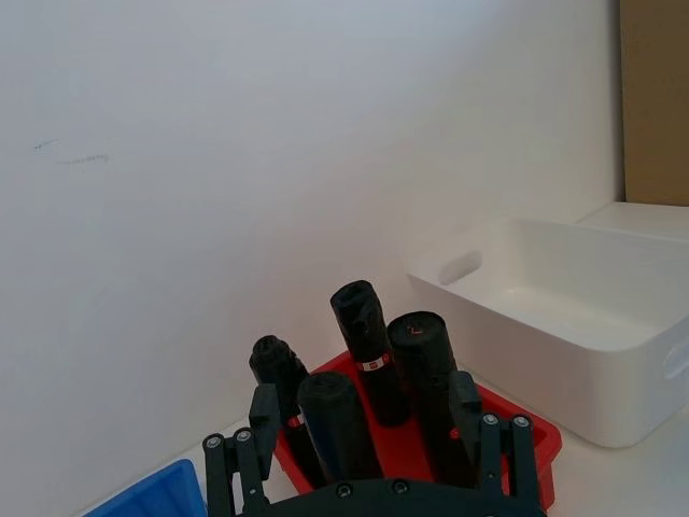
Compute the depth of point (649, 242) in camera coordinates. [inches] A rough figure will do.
around 17 in
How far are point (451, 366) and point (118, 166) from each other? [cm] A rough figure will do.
around 37 cm
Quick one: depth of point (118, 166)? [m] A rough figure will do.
around 0.42 m
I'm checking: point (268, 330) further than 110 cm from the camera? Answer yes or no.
no
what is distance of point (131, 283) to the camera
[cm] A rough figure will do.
around 45 cm
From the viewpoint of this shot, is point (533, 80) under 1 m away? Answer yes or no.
yes
